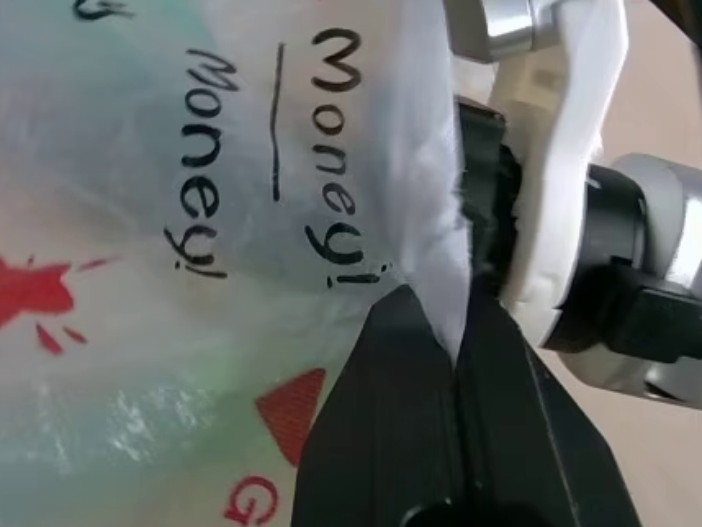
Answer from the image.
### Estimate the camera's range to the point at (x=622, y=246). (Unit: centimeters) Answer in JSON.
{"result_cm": 13.6}

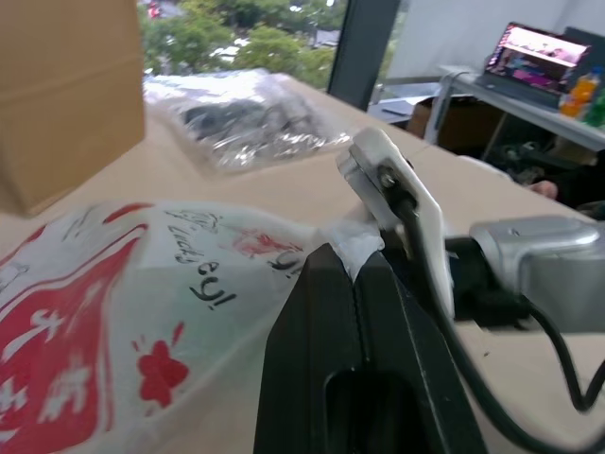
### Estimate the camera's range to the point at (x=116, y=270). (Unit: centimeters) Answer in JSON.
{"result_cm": 13.7}

